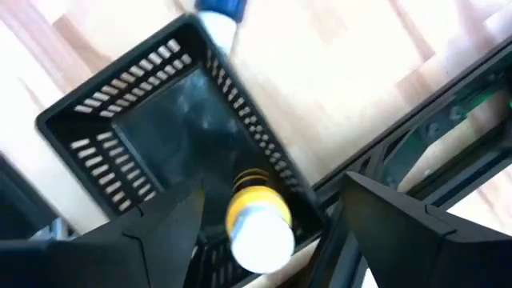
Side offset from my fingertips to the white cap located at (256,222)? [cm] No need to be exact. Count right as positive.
-1
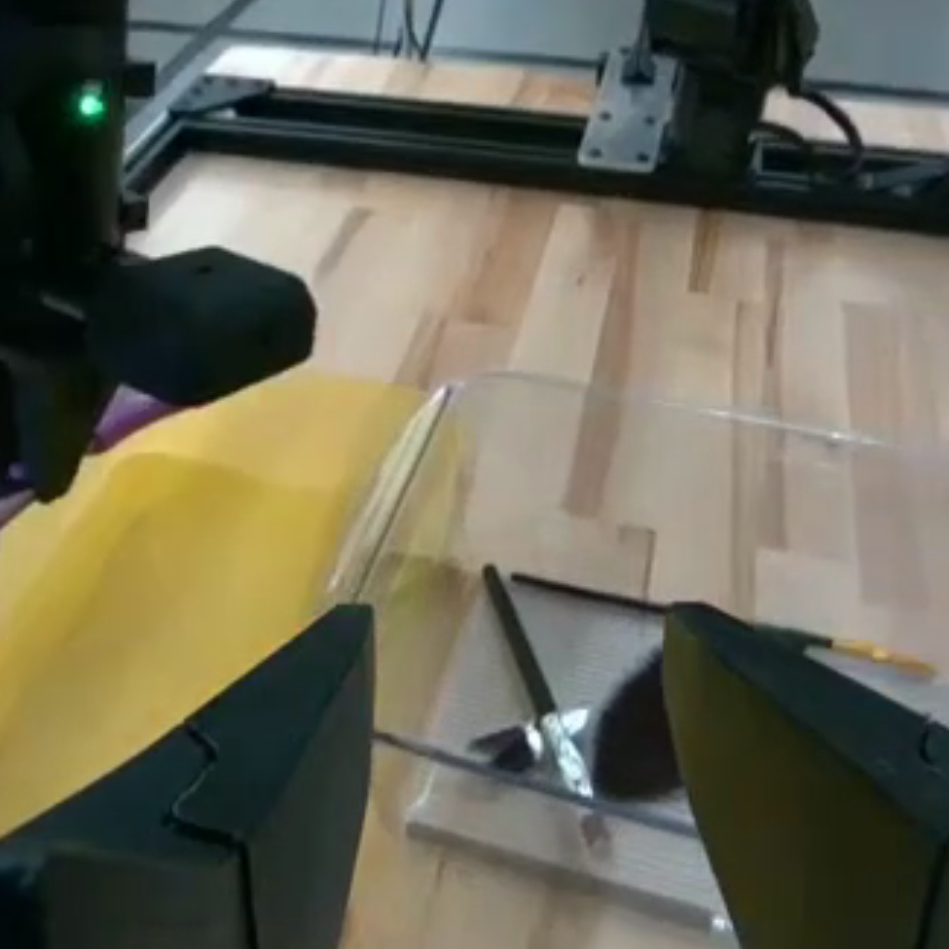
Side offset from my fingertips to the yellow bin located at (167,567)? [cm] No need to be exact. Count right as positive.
-13
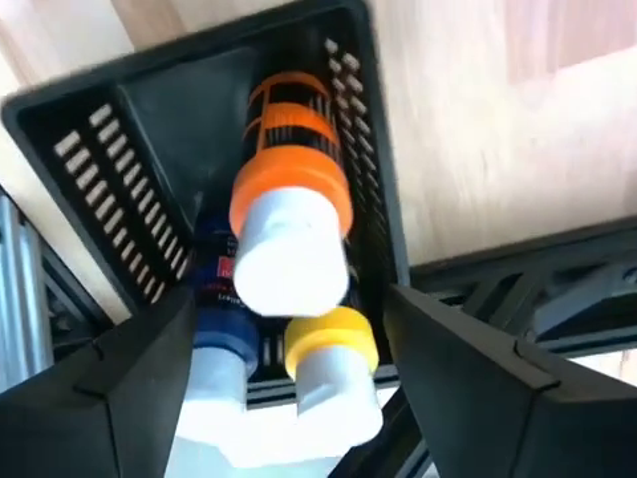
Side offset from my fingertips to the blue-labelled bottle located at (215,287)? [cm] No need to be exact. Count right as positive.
-3
